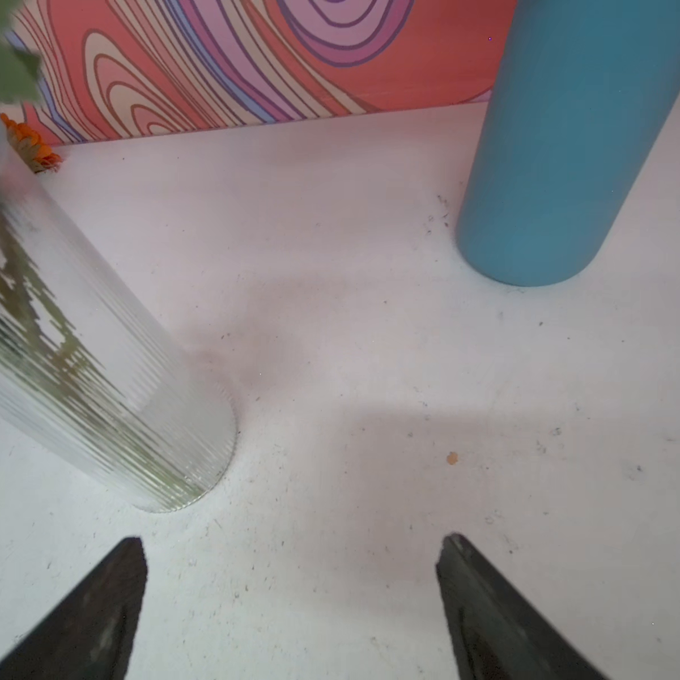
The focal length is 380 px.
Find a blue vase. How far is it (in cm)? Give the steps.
Pixel: (564, 148)
Opposite edges: (495, 82), (646, 159)
Span in pixels = √((646 - 495)² + (159 - 82)²) = 169 px
Physical span ≈ 8.9 cm
Depth = focal length · physical span / span in pixels = 380 · 8.9 / 169 = 20.0 cm
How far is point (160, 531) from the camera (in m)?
0.237
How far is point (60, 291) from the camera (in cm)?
13.5
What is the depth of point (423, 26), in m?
0.410
